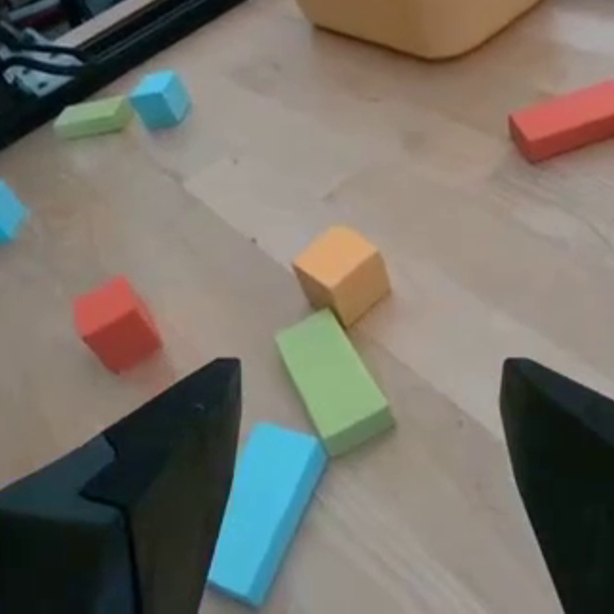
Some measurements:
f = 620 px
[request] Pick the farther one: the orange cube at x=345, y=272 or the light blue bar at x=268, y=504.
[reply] The orange cube is further away.
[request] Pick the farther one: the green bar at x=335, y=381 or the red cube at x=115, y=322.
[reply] The red cube is further away.
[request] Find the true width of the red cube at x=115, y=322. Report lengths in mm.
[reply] I'd put it at 33 mm.
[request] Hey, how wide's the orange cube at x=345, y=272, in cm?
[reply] The orange cube at x=345, y=272: about 4.2 cm.
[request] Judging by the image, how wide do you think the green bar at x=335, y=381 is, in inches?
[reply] About 1.1 in, judging by the image.
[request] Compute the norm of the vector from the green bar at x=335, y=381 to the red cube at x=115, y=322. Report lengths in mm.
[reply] Roughly 113 mm.
